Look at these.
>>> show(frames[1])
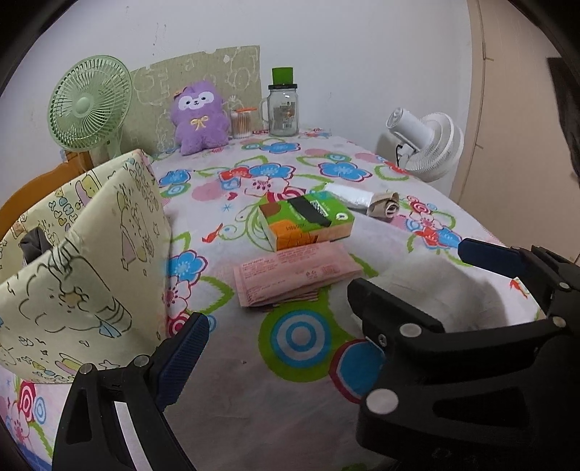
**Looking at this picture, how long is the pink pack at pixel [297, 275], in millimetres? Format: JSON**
{"estimate_mm": 91}

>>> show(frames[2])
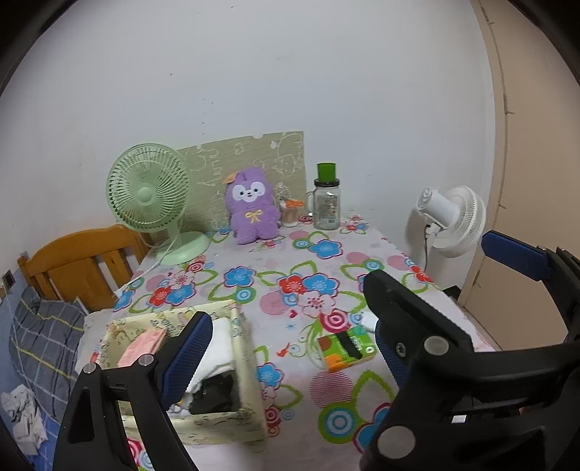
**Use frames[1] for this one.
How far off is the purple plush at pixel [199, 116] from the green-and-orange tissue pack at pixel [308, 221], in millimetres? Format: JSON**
{"estimate_mm": 442}

